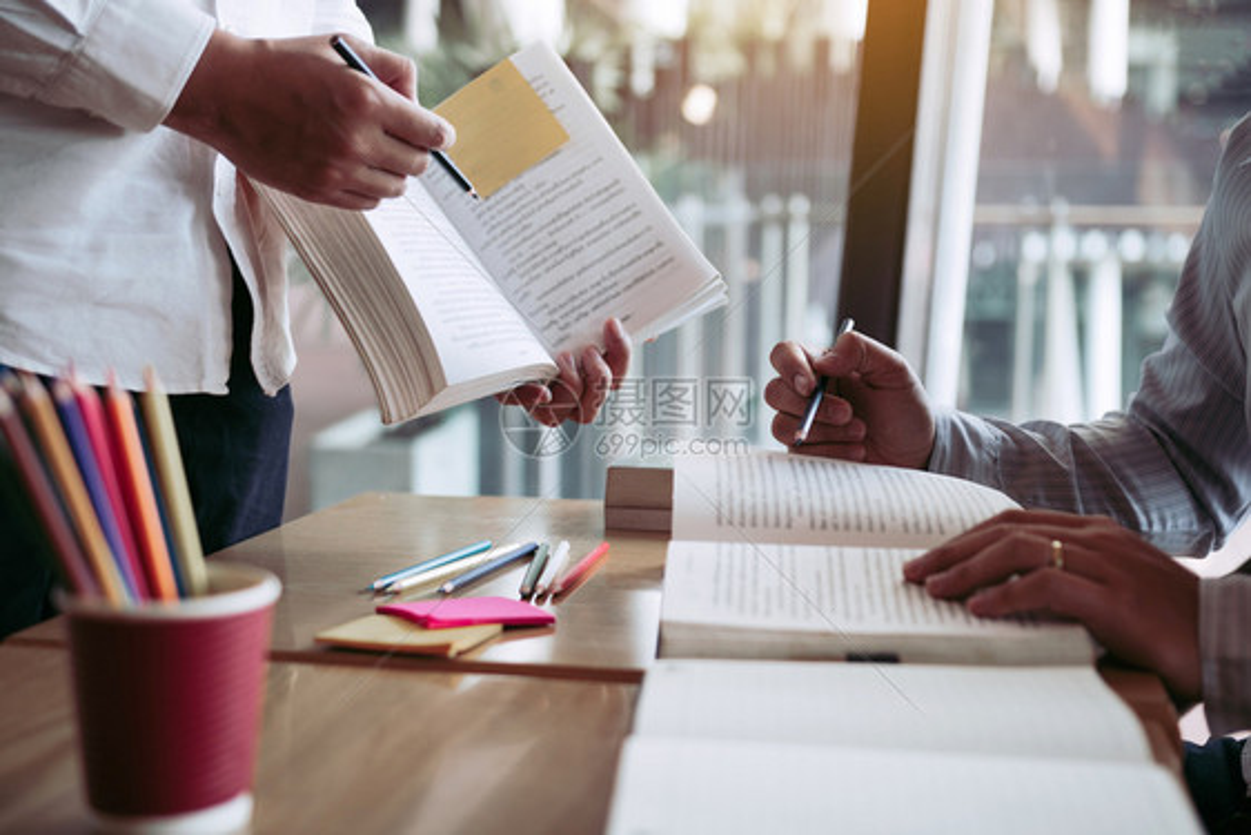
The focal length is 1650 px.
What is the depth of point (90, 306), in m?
1.005
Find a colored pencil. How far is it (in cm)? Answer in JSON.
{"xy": [72, 488], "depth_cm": 60.1}
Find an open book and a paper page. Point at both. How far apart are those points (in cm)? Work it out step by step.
Open book: at (504, 250), depth ≈ 109.9 cm
Paper page: at (893, 709), depth ≈ 72.4 cm
Offset in the image plane ≈ 31.1 cm
Depth offset = 109.9 - 72.4 = 37.5 cm
Distance = √(offset in the image plane² + depth offset²) = √(31.1² + 37.5²) = 48.7 cm
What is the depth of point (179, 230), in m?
1.046
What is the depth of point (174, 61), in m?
0.922
